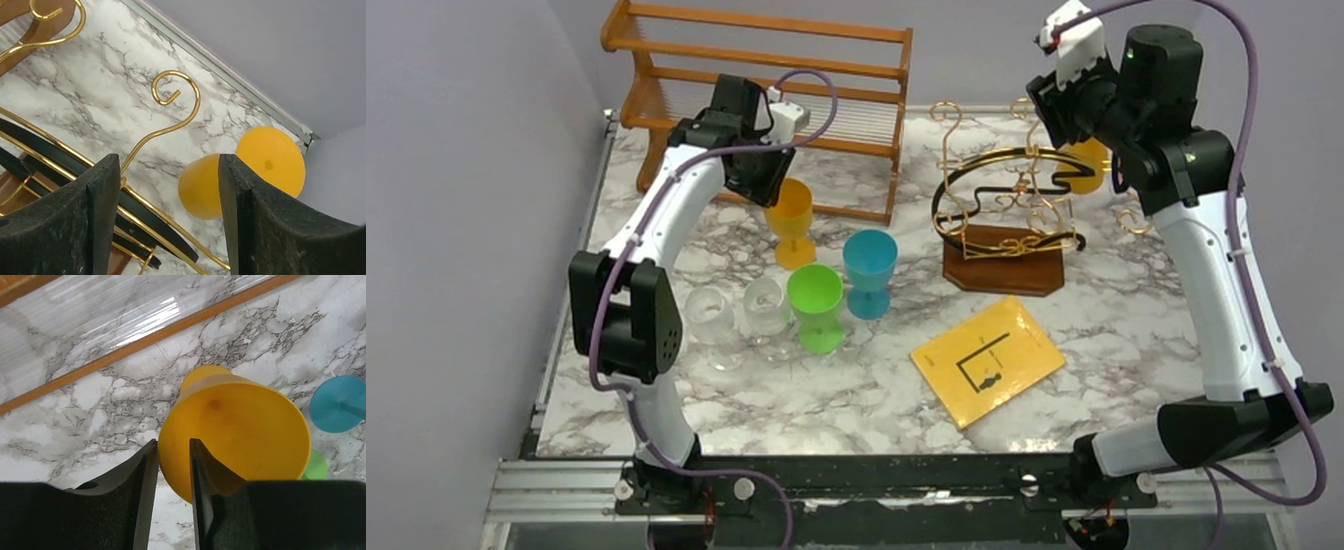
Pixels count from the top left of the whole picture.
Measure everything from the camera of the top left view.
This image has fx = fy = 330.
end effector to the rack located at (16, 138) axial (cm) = 6
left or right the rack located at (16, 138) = left
